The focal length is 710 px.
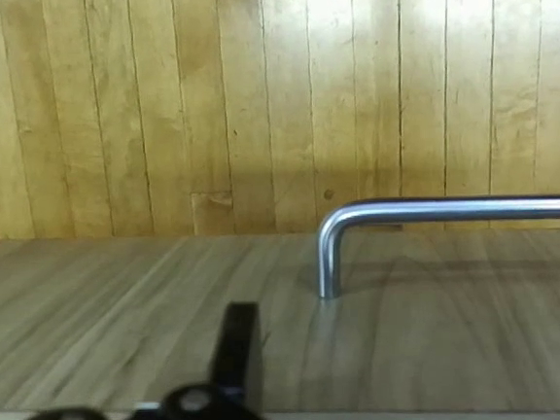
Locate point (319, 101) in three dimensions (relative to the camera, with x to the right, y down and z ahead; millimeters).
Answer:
(51, -139, 924)

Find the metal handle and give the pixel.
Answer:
(497, 209)

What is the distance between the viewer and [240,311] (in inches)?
5.93

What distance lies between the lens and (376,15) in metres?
0.890

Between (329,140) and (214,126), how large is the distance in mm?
153

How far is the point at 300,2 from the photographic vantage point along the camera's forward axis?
902 millimetres

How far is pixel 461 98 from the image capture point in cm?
89.4

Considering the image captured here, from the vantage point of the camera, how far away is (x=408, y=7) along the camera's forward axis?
0.881 metres

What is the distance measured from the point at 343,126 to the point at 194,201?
0.745ft

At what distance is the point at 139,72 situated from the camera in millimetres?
957

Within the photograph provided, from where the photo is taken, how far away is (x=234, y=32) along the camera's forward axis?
924 mm

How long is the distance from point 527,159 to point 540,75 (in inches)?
4.13

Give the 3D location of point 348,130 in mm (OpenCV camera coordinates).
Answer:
(89, -102, 926)

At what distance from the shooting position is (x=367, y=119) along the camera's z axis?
919 mm

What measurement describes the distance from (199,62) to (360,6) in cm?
21.6
